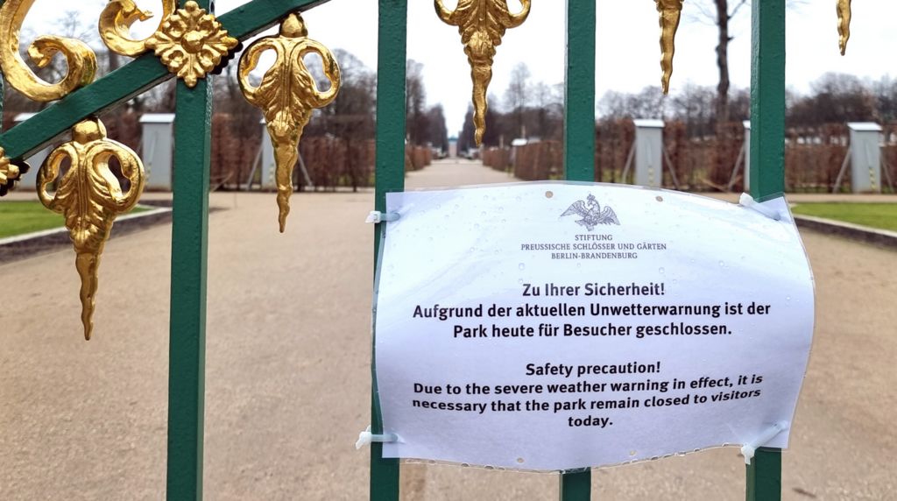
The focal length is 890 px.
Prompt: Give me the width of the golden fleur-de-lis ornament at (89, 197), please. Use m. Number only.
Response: 0.066

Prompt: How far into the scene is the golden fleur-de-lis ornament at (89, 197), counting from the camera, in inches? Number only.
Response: 23.7

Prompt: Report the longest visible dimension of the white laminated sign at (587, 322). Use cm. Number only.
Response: 30.3

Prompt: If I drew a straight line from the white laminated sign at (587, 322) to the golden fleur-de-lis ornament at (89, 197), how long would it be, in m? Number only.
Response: 0.349

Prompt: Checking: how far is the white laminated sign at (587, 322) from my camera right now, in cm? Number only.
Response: 60.6

